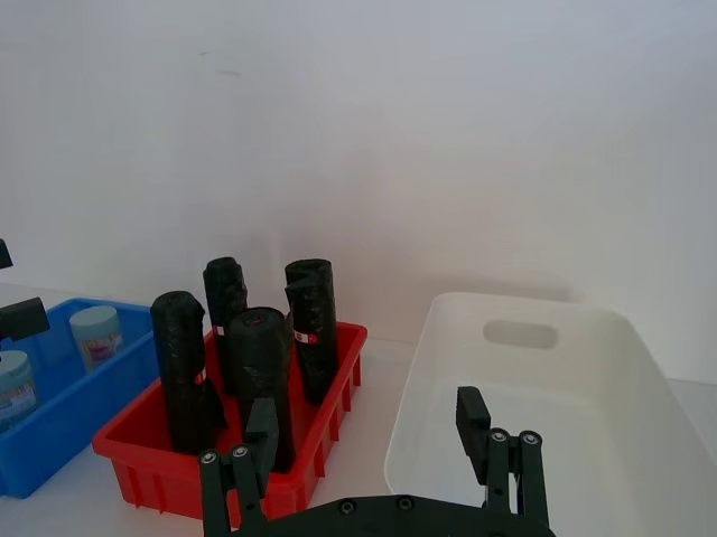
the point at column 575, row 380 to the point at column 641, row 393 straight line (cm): 10.2
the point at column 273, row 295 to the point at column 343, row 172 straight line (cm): 21.6
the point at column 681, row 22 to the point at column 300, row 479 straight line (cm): 52.2
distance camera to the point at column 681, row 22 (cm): 41.0
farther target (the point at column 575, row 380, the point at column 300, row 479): point at column 575, row 380
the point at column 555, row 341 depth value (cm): 47.8
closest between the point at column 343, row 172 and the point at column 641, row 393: point at column 641, row 393
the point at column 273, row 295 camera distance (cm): 65.4
